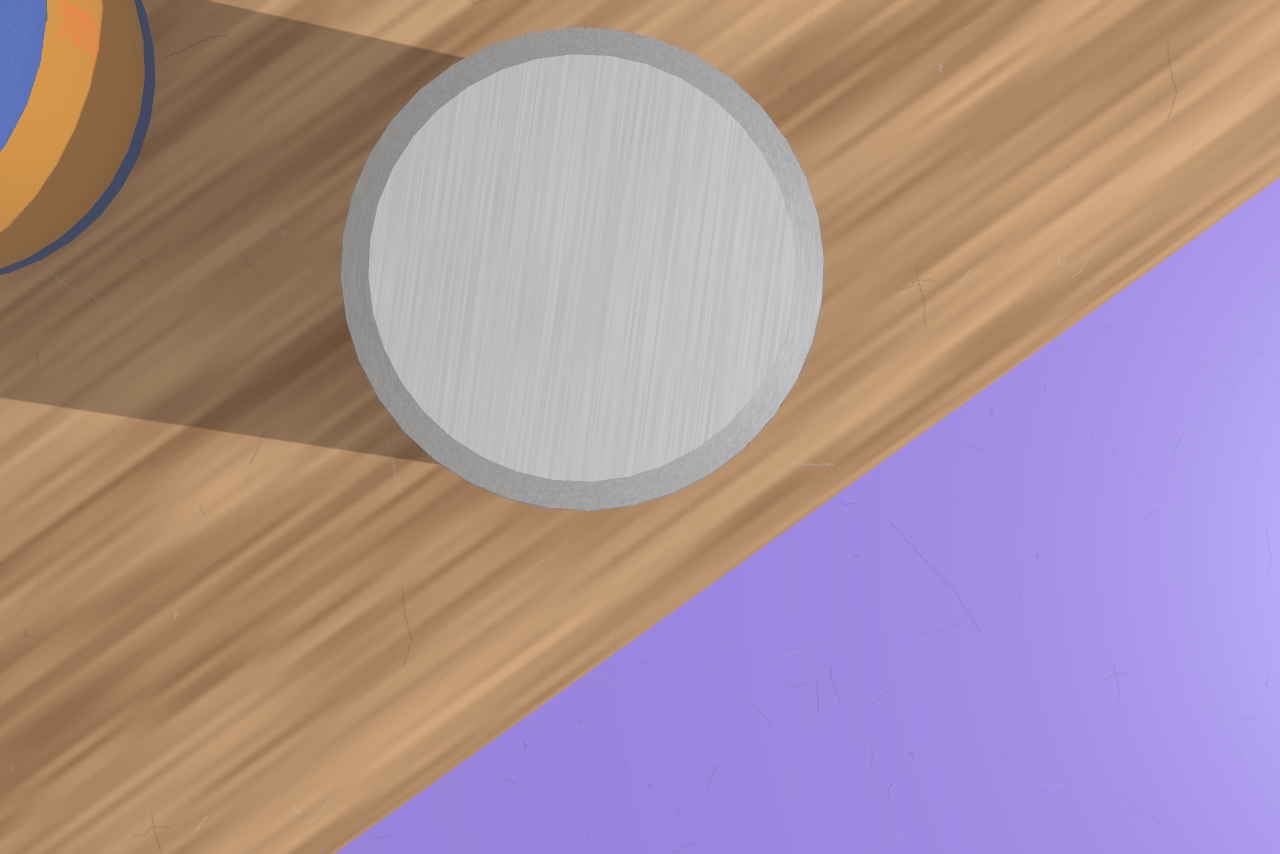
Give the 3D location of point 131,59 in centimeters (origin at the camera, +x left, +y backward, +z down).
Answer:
(8.1, -60.8, -5.8)

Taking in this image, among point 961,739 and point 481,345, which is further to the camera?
point 961,739

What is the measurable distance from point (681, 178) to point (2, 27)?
93mm

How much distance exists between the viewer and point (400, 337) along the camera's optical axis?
20.41 inches

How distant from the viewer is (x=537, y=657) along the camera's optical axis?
2.104 ft

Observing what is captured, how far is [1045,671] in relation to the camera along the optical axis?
5.068 feet

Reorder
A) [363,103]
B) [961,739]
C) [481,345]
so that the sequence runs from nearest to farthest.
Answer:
[481,345] < [363,103] < [961,739]

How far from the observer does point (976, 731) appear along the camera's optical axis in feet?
5.069

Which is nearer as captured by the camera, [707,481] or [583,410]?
[583,410]

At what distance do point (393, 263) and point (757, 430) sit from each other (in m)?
0.055

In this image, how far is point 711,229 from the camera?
1.701 ft

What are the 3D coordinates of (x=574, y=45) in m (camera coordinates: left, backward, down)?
(0.009, -0.519, -0.052)

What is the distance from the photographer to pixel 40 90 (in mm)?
525

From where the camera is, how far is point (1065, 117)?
0.640 m

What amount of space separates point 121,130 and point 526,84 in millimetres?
114

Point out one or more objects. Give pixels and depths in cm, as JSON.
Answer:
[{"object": "can", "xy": [582, 268], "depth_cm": 51.8}]

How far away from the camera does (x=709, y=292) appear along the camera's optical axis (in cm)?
51.9

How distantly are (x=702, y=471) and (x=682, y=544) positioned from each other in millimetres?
120
